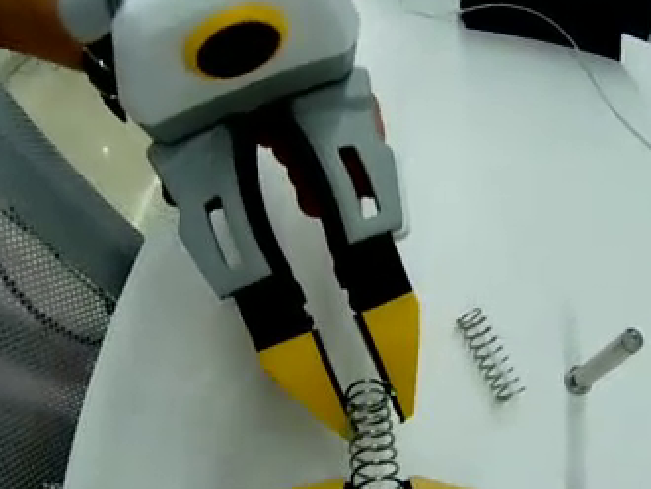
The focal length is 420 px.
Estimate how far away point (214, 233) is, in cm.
13.7
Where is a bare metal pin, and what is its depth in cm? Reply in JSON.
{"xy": [628, 344], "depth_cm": 16.0}
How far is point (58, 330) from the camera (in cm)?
25.2
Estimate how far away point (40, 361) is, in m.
0.226
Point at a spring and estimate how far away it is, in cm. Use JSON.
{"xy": [478, 334], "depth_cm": 21.3}
